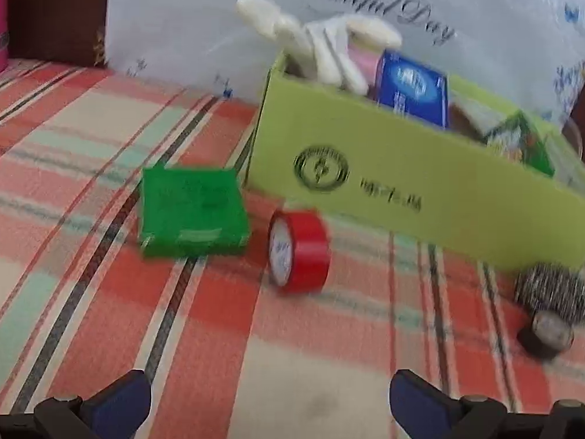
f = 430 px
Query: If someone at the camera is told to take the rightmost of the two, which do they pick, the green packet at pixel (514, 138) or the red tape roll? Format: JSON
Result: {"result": "the green packet"}
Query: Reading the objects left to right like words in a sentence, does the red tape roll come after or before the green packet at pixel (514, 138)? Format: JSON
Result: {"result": "before"}
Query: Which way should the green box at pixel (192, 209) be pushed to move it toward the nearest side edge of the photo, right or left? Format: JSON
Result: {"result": "left"}
